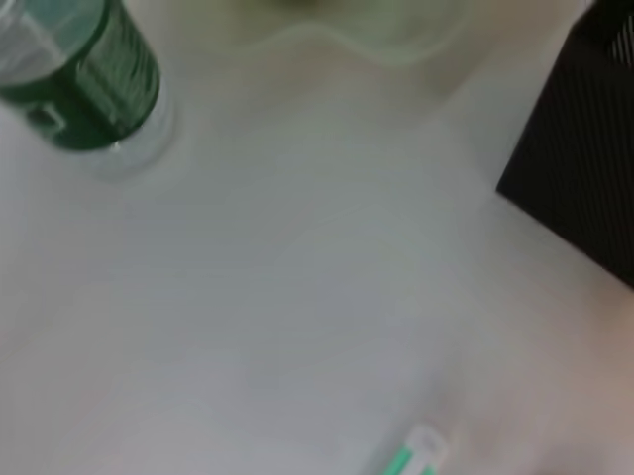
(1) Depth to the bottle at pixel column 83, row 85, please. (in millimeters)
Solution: 218 millimeters
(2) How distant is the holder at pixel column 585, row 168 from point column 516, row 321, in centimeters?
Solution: 7.3 centimeters
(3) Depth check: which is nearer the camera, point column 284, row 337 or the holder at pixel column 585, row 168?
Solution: the holder at pixel column 585, row 168
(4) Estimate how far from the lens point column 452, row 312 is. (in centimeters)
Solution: 24.7 centimeters
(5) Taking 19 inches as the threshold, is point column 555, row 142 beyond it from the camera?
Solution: no
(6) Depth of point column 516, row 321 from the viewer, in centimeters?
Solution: 24.4 centimeters
